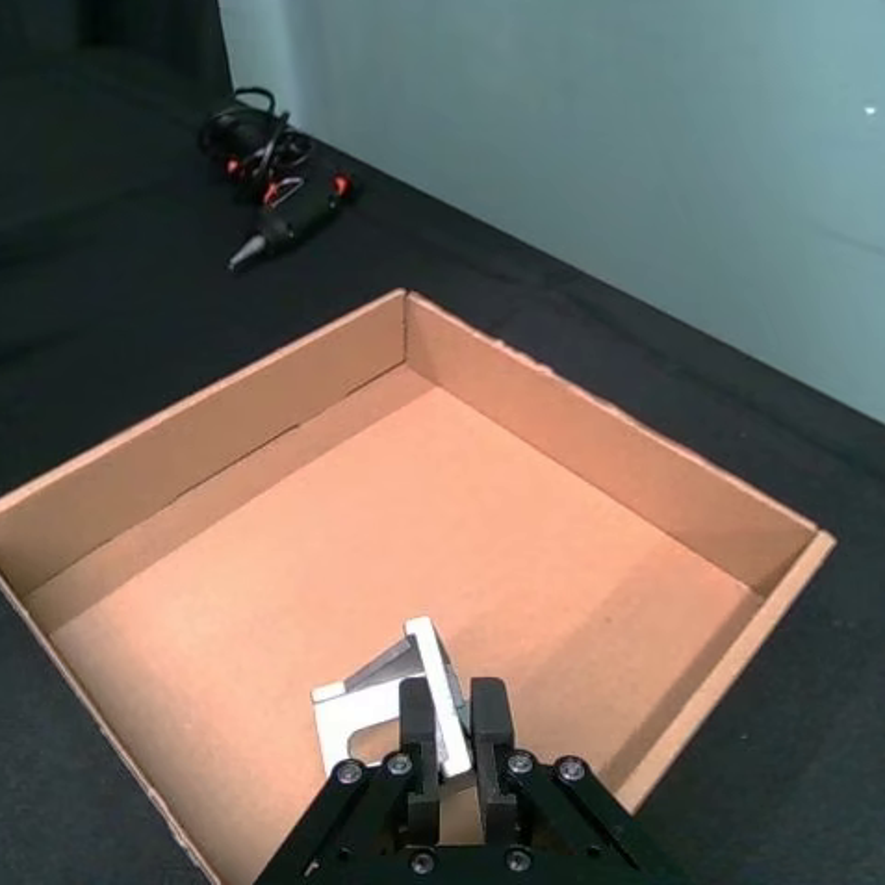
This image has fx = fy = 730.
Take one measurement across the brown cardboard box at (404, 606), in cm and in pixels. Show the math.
Actual span ≈ 21.5 cm
Endpoints: (122, 757), (690, 453)
Span in pixels = √((690 - 122)² + (757 - 453)²) = 644 px
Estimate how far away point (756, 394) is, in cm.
34.8
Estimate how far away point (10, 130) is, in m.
0.554
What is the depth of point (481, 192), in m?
0.836
